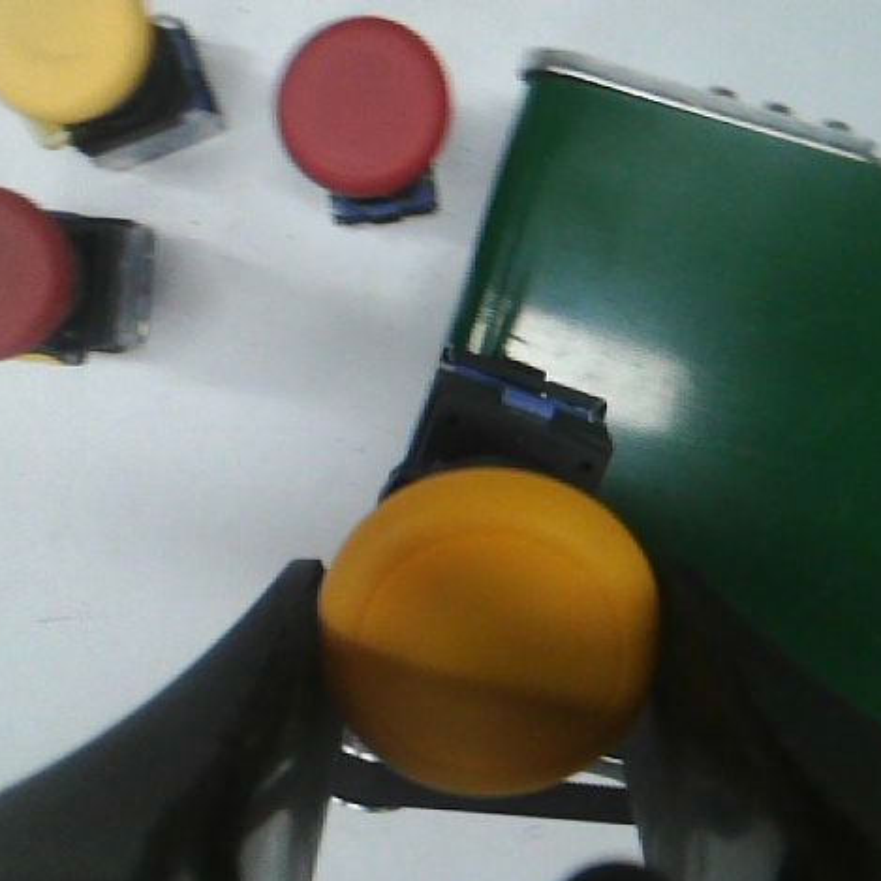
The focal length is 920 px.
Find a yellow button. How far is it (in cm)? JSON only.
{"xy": [61, 61], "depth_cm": 19.7}
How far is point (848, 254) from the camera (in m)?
0.211
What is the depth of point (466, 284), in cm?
21.7
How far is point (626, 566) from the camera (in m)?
0.109
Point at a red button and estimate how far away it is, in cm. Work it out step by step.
Location: (361, 98)
Endpoints: (277, 107), (448, 107)
Size in pixels = 448 - 277 = 171 px
True size: about 3.7 cm
Depth = focal length * true size / size in pixels = 920 * 3.7 / 171 = 19.9 cm
